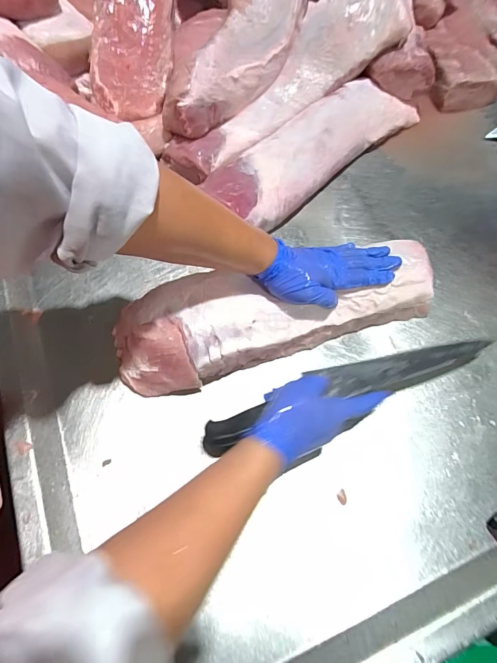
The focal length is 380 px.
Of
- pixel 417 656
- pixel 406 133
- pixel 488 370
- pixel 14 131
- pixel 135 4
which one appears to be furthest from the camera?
pixel 406 133

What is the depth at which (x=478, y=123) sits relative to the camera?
0.741m

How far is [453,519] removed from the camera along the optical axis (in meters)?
0.408

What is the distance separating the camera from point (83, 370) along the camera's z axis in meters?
0.477

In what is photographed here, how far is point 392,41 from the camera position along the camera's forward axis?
63.3cm

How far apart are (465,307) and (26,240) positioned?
1.754 feet

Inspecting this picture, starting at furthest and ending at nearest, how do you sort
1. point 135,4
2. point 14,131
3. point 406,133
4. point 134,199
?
point 406,133, point 135,4, point 134,199, point 14,131

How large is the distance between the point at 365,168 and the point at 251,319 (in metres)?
0.404

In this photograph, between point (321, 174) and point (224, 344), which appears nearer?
point (224, 344)

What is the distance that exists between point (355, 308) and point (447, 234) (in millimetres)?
246

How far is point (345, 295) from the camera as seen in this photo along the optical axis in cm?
47.8

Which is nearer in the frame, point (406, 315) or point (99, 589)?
point (99, 589)

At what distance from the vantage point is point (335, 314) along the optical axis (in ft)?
1.573

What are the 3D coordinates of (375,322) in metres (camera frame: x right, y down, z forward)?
(0.171, -0.012, 0.516)

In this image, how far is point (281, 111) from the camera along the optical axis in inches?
25.61

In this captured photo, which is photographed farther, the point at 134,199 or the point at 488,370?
the point at 488,370

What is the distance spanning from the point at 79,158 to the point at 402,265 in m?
0.392

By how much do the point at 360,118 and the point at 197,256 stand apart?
45.4cm

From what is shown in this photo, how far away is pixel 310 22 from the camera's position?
0.646m

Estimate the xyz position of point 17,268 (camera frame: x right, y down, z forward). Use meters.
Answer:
(-0.169, -0.046, 0.282)

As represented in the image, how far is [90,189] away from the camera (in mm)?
262

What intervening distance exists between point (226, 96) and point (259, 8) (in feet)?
0.505

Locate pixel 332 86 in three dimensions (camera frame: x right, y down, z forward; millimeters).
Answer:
(146, -424, 665)
